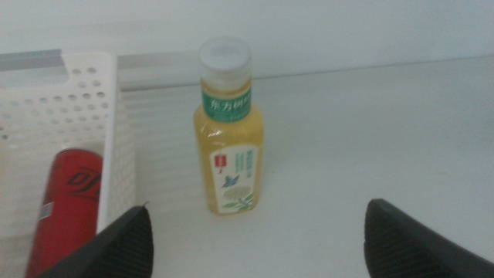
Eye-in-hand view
Suppose a bug flipped the camera feed horizontally. Would the bottle near (228, 126) then show up to the right or left of the red can near (65, 228)?

left

To make the bottle near (228, 126)'s bounding box enclose the red can near (65, 228) as well, do you extend it on the right or left side?

left

